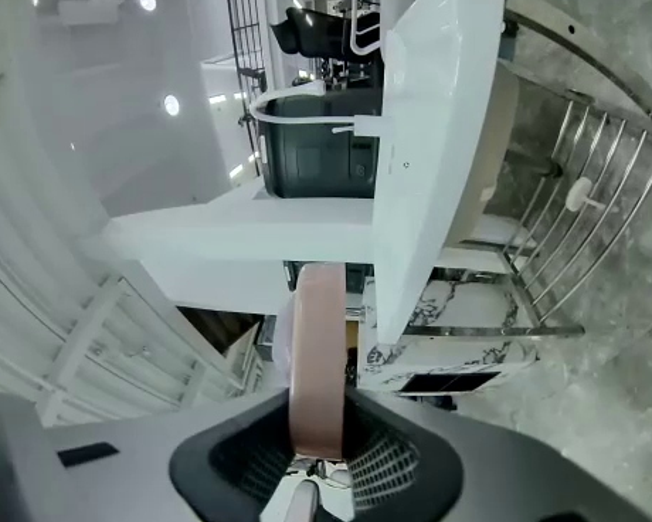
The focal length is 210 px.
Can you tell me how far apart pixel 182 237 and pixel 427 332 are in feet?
3.964

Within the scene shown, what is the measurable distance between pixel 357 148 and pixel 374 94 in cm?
26.7

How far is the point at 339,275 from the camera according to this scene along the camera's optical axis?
0.339 feet

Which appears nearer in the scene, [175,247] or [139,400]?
[175,247]

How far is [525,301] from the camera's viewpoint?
2.131 ft

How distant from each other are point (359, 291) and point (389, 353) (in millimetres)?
867

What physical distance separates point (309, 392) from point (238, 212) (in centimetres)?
110.0

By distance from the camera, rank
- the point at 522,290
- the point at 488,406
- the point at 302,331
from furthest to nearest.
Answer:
the point at 488,406 > the point at 522,290 > the point at 302,331

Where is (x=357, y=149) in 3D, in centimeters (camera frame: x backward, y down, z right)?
(-100.0, -54.4, 15.4)

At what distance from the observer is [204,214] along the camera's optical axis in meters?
1.059

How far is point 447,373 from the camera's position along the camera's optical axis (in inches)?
31.06

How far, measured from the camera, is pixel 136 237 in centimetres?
108.3

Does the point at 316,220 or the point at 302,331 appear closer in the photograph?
the point at 302,331

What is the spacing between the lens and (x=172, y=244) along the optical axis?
1.075 meters

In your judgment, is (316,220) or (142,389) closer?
(316,220)

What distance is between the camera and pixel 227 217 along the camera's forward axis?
100.6cm

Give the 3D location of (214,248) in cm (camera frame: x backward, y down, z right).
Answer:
(-106.1, -7.2, -58.2)

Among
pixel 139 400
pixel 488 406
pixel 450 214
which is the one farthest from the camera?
pixel 139 400

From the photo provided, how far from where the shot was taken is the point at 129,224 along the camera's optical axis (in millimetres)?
1123

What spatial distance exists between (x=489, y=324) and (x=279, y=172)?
1304 millimetres

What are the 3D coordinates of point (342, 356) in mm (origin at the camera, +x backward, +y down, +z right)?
(-88, 42, 7)

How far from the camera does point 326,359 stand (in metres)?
0.087

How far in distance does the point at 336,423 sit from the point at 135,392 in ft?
9.407
